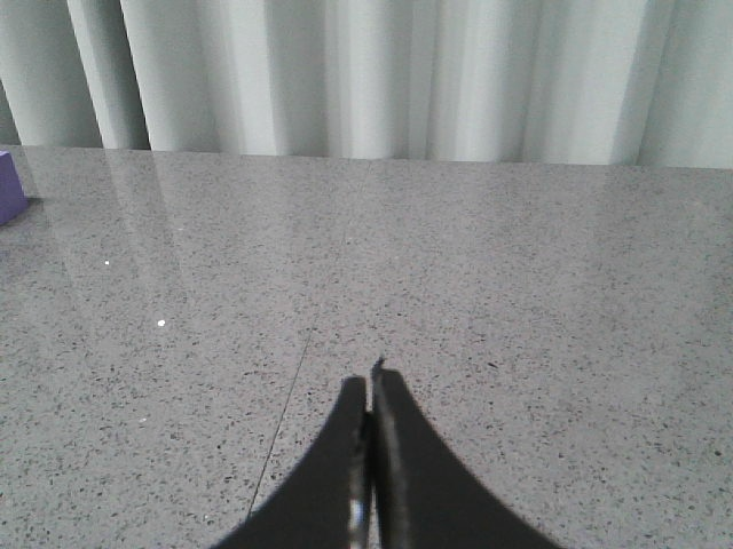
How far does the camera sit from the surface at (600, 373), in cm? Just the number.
35

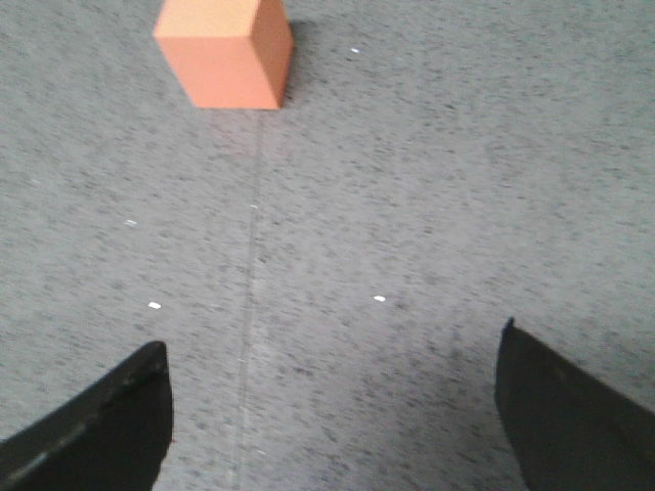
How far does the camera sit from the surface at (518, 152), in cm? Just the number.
29

